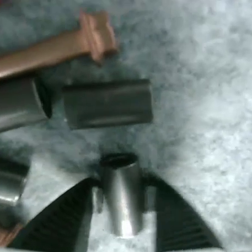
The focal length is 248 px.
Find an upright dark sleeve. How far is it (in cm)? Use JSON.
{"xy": [121, 199], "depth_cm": 10.5}
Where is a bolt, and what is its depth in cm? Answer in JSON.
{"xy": [39, 52], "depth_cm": 9.2}
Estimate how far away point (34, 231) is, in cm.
8.5
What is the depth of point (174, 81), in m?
0.11
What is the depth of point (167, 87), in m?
0.11
